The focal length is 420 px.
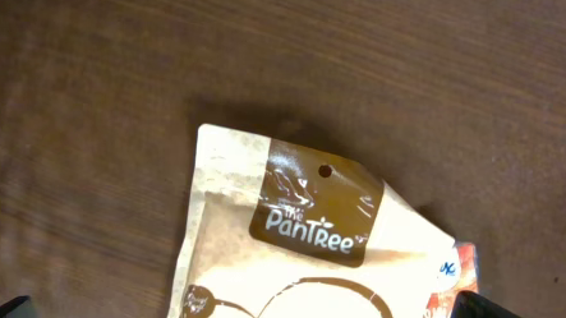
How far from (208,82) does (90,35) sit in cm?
8.7

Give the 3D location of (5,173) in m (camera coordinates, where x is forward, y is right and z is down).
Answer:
(0.261, -0.186, 0.009)

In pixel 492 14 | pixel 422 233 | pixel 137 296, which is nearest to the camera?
pixel 422 233

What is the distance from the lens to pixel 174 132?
0.270 m

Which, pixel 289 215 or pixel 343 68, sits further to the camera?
pixel 343 68

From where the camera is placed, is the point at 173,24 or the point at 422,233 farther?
the point at 173,24

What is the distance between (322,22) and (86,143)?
0.177 metres

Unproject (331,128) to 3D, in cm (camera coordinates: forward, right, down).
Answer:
(27.7, 3.1, -2.0)

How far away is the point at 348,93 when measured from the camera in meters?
0.279

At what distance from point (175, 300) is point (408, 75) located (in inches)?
8.29

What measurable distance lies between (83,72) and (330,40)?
16.6cm

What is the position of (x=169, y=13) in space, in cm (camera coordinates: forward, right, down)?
(27.5, -7.7, -9.8)

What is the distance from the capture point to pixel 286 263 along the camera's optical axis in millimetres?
246

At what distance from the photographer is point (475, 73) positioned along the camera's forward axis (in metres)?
0.285

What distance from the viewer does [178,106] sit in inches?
10.69

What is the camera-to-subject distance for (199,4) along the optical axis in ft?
0.908

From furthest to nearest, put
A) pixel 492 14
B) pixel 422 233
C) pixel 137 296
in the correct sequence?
pixel 492 14 → pixel 137 296 → pixel 422 233

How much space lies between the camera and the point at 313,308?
24.7 cm

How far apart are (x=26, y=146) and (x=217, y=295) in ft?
0.530

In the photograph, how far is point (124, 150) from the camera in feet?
0.878

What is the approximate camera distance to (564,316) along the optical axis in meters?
0.278

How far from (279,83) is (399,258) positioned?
132 millimetres

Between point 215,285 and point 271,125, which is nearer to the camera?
point 215,285
